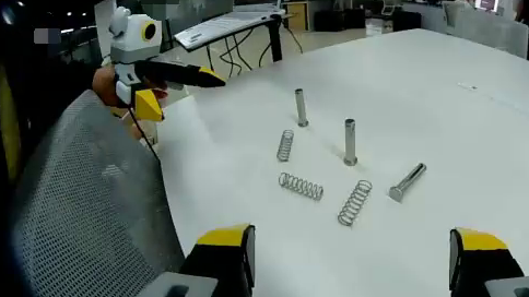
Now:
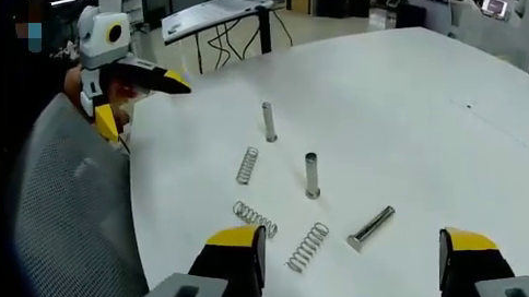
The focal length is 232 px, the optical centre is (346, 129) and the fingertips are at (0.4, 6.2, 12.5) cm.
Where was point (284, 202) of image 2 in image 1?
[326, 170]
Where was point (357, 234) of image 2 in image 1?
[398, 185]
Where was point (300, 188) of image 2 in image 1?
[337, 158]
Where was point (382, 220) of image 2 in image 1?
[418, 174]
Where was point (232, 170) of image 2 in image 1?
[270, 151]
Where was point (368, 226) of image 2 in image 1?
[407, 179]
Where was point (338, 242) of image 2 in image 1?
[381, 195]
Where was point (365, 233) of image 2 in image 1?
[405, 184]
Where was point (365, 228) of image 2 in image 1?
[404, 181]
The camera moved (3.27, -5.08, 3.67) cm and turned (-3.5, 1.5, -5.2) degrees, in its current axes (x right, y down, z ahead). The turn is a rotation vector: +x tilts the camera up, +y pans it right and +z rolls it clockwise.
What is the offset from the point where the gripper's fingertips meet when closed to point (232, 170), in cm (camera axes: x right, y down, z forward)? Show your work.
Match in image 1: (270, 151)
Lens distortion: too large to triangulate
Depth by eye ≈ 26.6 cm
Right of the camera ≈ -14.5 cm
Down from the camera ≈ 5.2 cm
Offset = (right, down, depth) - fingertips = (-14.5, 5.2, 26.6) - (0.4, 6.2, 12.5) = (-14.9, -1.0, 14.1) cm
Between the fingers? no
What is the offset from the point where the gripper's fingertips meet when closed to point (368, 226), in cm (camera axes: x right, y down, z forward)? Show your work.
Match in image 1: (407, 179)
Lens distortion: too large to triangulate
Depth by eye ≈ 21.5 cm
Right of the camera ≈ 2.2 cm
Down from the camera ≈ 9.6 cm
Offset = (right, down, depth) - fingertips = (2.2, 9.6, 21.5) - (0.4, 6.2, 12.5) = (1.8, 3.4, 9.0) cm
Between the fingers? no
